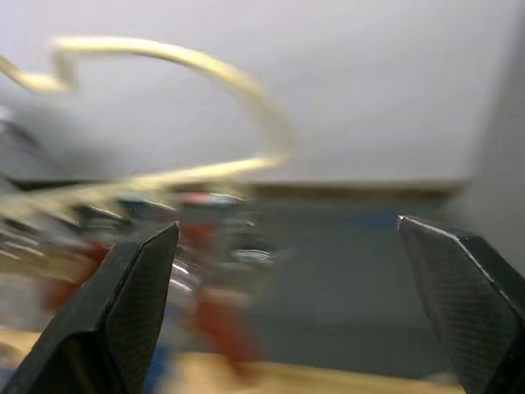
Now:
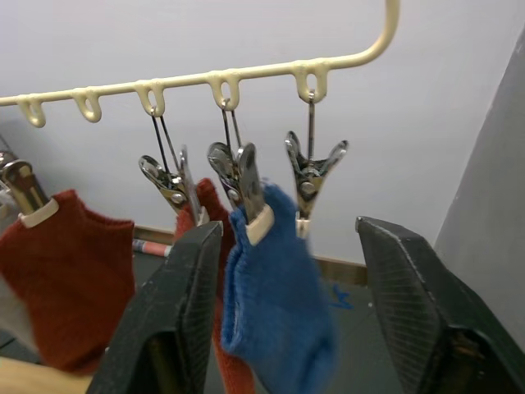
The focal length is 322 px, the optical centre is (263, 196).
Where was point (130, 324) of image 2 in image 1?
on the gripper
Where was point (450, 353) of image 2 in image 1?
on the gripper
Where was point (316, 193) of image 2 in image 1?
moved
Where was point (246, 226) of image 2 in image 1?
moved
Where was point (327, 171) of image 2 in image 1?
moved
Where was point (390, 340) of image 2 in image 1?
on the gripper
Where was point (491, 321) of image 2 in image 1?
on the gripper
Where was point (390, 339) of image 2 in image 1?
on the gripper
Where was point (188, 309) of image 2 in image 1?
on the gripper
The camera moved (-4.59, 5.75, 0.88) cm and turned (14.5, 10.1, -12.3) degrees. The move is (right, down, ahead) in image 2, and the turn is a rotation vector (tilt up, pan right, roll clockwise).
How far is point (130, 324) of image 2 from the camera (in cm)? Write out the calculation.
In image 1: it moves with the camera, so can't triangulate
Estimated depth ≈ 6.1 cm
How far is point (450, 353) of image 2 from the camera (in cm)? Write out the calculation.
In image 1: it moves with the camera, so can't triangulate
Estimated depth ≈ 6.1 cm
